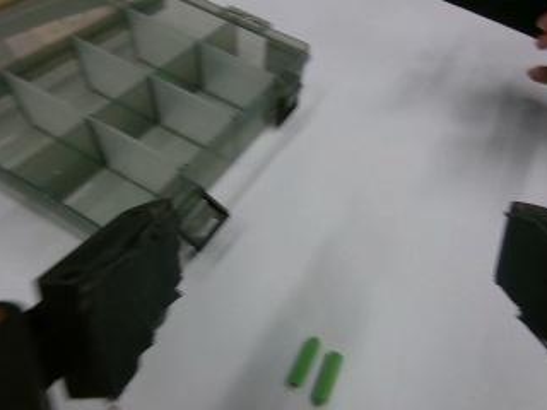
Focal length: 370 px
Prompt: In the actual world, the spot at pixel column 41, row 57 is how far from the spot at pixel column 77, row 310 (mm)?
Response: 237

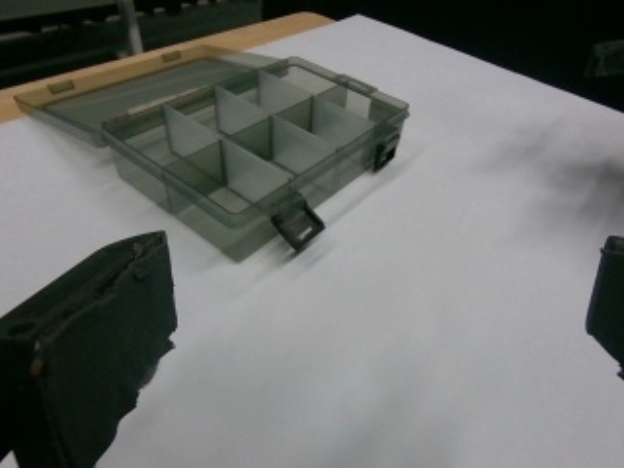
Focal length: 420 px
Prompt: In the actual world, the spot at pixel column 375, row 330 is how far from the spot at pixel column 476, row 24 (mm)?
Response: 638

